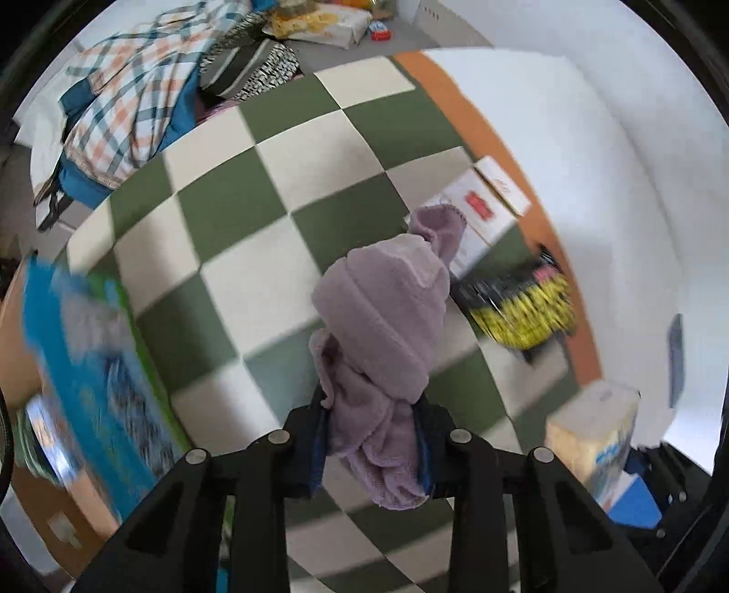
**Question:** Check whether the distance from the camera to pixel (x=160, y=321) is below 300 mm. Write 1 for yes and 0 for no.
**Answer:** 1

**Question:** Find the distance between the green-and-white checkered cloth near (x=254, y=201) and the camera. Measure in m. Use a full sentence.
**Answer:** The range from the camera to the green-and-white checkered cloth near (x=254, y=201) is 0.183 m.

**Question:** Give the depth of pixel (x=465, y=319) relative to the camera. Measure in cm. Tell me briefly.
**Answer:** The z-distance from the camera to pixel (x=465, y=319) is 20.1 cm.

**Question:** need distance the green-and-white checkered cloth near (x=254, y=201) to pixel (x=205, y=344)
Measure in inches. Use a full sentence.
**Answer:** The estimated distance from pixel (x=205, y=344) to the green-and-white checkered cloth near (x=254, y=201) is 4.3 in.

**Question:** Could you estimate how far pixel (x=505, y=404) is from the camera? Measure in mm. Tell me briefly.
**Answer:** In camera coordinates, pixel (x=505, y=404) has a depth of 205 mm.

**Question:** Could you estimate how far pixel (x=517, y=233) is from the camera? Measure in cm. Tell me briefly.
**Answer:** In camera coordinates, pixel (x=517, y=233) has a depth of 20.7 cm.

